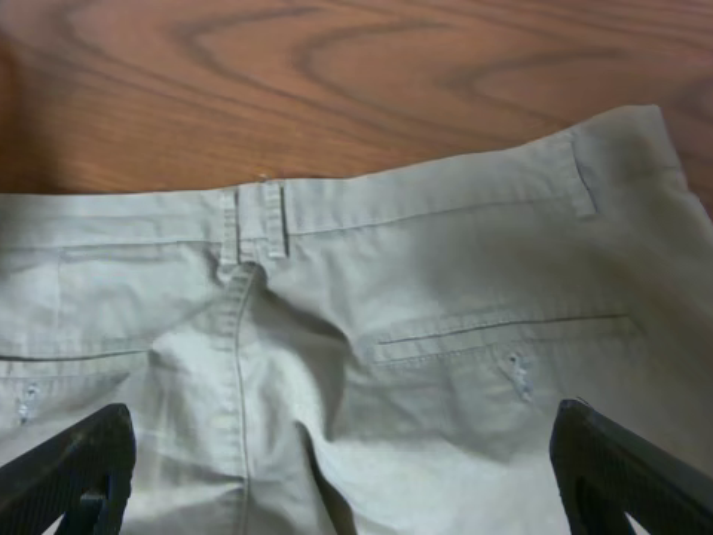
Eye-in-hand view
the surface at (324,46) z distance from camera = 324 mm
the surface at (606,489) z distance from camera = 77 mm
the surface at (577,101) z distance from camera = 293 mm
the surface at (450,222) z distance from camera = 280 mm
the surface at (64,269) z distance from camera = 299 mm
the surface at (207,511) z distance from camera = 248 mm
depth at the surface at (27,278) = 301 mm
